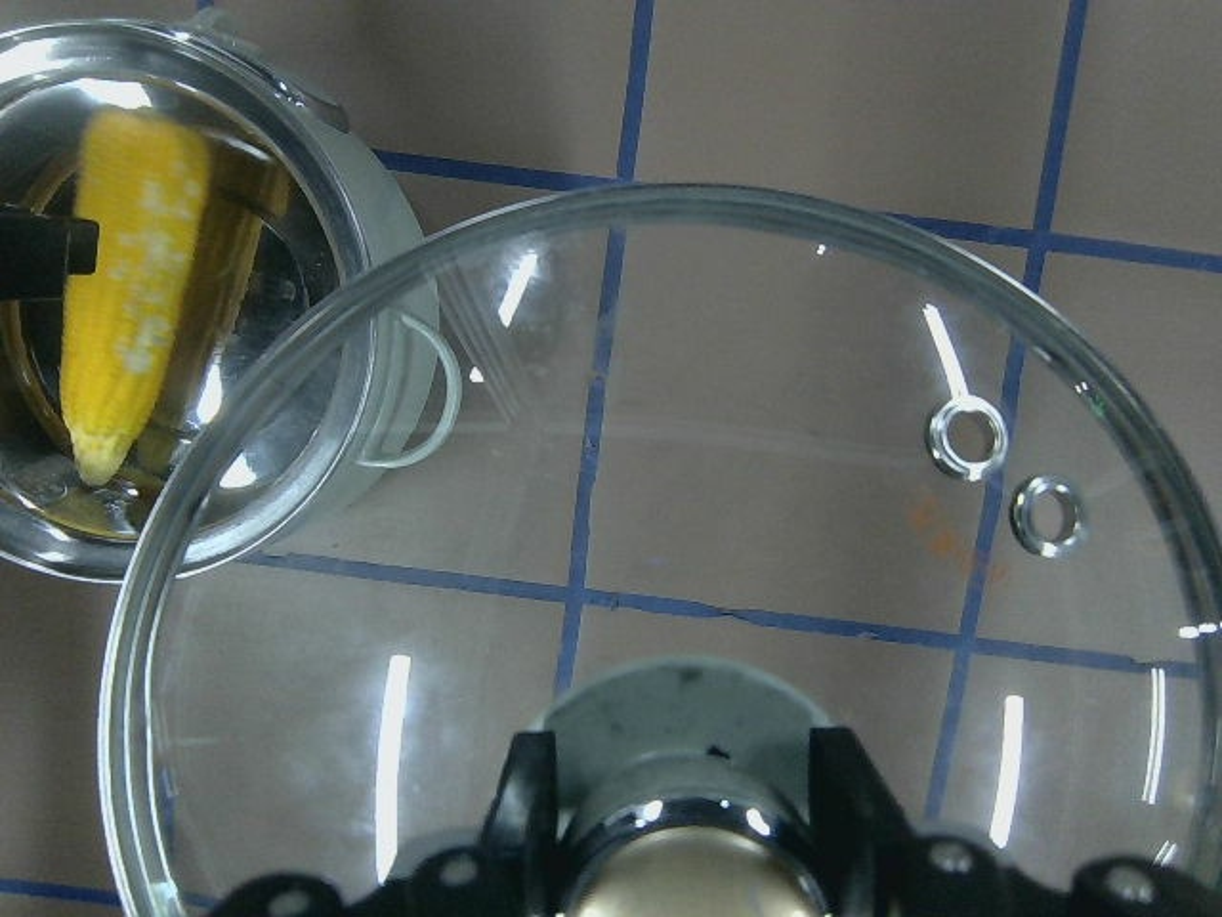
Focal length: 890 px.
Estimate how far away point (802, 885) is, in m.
0.128
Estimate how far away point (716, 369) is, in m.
0.507
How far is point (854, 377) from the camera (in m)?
0.507
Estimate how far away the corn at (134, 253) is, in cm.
42.3
